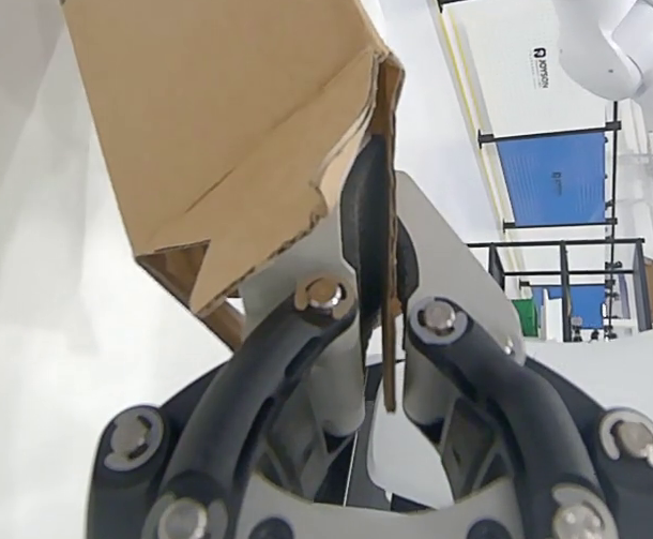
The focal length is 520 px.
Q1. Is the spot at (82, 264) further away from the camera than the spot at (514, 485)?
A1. yep

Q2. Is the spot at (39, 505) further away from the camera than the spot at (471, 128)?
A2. nope

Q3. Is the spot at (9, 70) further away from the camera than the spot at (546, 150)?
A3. nope

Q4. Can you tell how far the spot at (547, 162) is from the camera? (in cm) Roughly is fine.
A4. about 387 centimetres

